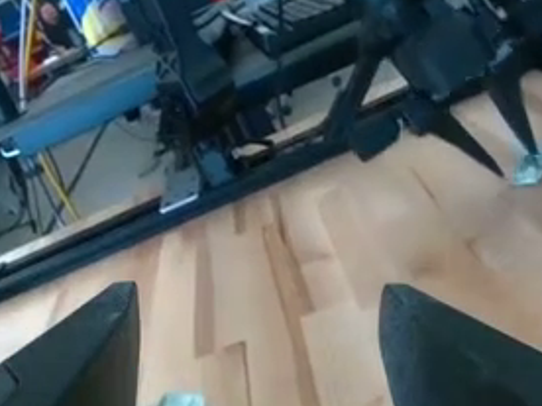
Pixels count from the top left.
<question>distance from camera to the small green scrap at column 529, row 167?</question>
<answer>52.6 centimeters from the camera.</answer>
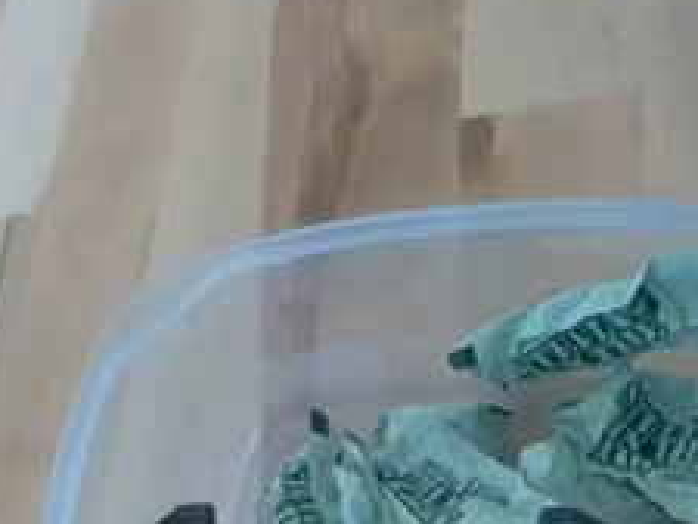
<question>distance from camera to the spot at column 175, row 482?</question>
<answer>23.5 centimeters from the camera.</answer>
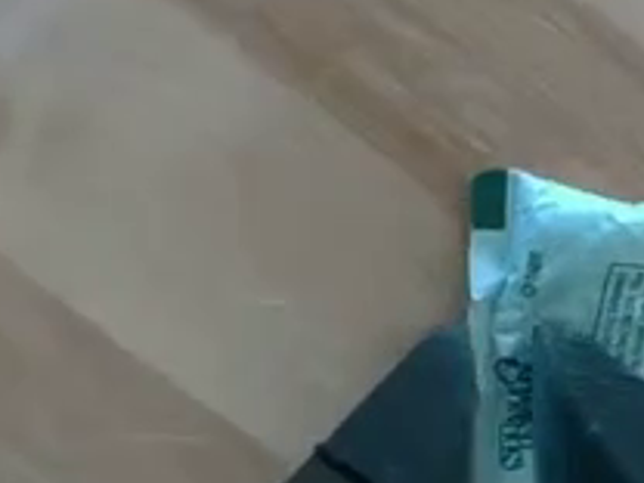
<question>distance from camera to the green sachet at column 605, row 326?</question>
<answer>10.6 centimeters from the camera.</answer>
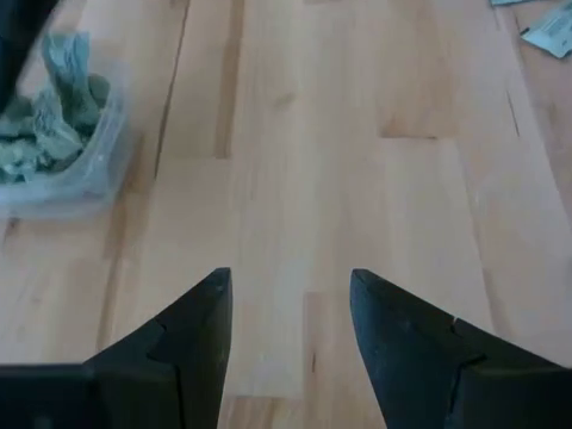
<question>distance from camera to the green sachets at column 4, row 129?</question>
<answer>19.8 centimeters from the camera.</answer>
